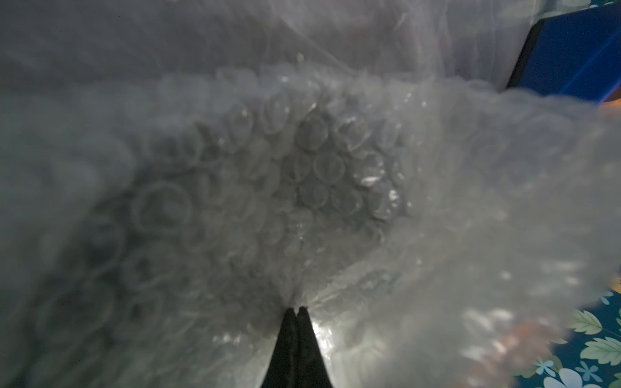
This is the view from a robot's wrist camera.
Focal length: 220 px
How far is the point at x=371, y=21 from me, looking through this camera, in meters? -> It's roughly 0.081 m from the lens.
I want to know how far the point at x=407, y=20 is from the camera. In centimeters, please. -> Estimated at 9.3 cm.
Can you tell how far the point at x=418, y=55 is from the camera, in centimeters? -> Close to 10.2 cm.
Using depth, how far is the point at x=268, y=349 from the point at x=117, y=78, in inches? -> Roughly 3.9 in in a straight line.
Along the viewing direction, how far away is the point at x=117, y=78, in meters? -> Looks like 0.049 m.
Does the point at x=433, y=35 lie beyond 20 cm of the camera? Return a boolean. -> false
